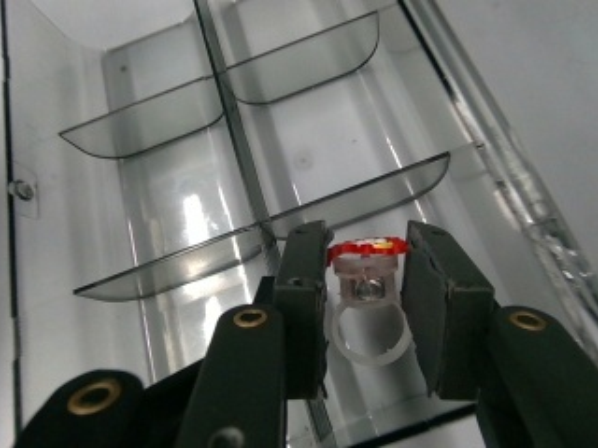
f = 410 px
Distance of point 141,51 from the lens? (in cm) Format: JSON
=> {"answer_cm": 19.0}
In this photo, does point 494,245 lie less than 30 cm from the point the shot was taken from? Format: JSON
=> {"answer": true}
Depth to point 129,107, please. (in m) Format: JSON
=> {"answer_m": 0.149}
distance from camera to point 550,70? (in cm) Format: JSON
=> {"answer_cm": 14.6}
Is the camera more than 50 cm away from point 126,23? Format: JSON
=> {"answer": false}
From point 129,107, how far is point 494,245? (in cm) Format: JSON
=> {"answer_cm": 13.4}
